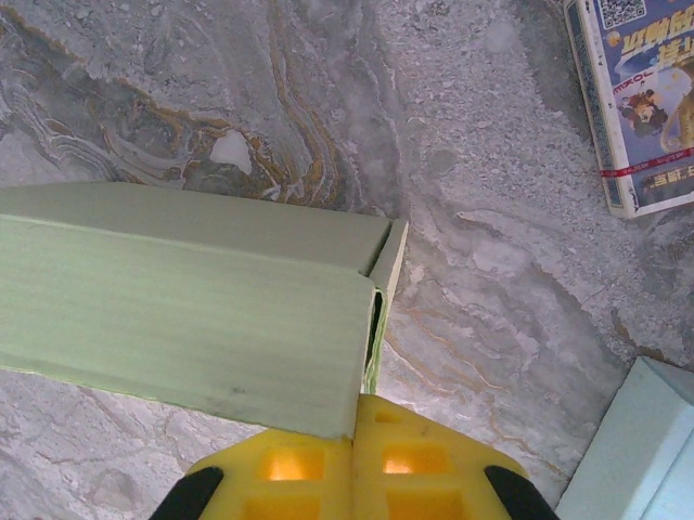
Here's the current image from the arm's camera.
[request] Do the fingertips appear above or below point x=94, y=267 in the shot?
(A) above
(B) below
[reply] (B) below
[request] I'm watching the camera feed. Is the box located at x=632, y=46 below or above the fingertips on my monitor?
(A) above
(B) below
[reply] (A) above
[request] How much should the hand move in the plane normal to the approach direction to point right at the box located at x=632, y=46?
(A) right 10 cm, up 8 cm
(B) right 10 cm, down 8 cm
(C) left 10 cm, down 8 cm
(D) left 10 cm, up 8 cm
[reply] (A) right 10 cm, up 8 cm
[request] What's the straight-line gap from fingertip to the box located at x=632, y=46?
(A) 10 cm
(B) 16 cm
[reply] (B) 16 cm
